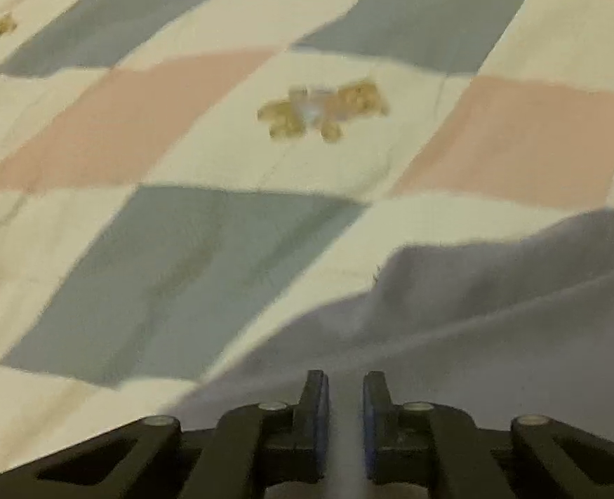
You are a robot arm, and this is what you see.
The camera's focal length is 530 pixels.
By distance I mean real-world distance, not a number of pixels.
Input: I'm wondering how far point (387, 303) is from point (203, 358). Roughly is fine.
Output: About 9cm.
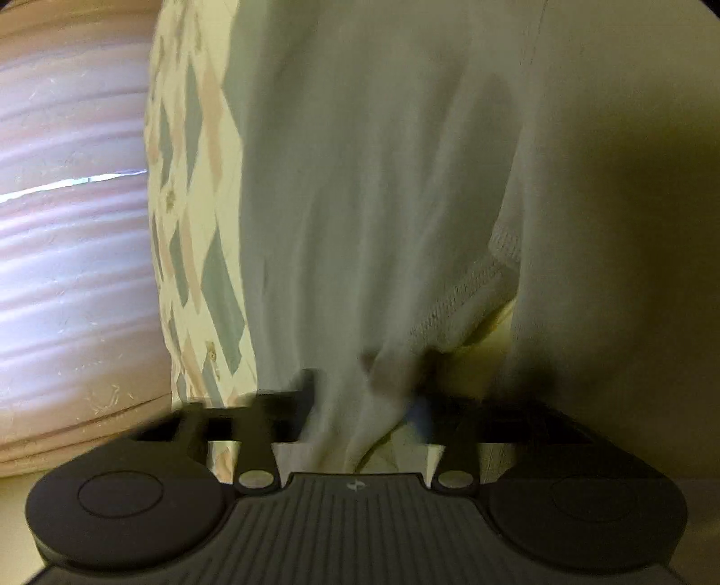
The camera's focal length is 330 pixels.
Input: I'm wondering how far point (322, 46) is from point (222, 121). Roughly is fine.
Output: About 17cm.
